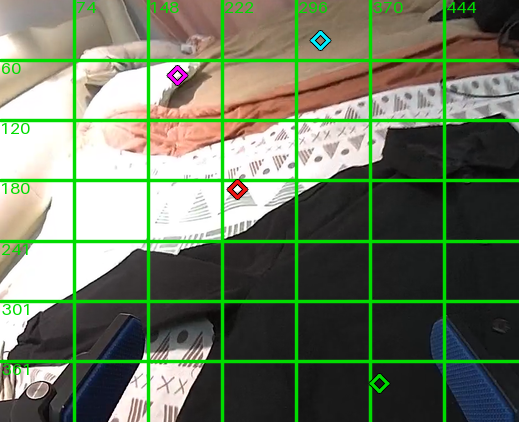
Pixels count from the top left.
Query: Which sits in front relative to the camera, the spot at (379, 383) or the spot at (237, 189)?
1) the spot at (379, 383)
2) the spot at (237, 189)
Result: 1)
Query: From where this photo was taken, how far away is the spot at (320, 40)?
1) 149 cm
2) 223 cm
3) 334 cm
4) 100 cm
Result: 4)
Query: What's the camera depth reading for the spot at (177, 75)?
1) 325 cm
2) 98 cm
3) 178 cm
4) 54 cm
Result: 2)
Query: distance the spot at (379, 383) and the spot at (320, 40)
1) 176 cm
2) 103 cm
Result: 2)
